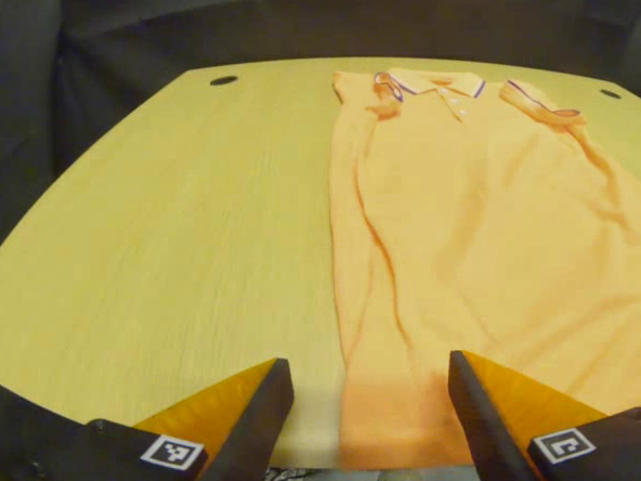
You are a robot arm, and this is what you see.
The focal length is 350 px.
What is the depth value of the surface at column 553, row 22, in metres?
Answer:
0.504 metres
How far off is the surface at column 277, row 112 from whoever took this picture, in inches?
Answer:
17.8 inches
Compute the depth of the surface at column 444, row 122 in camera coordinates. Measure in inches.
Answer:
15.5 inches
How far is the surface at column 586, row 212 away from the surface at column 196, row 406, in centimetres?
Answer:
33.0 centimetres
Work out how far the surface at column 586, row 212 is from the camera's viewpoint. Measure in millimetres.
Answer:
245 millimetres
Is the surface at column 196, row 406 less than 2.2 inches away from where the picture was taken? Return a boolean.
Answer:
false
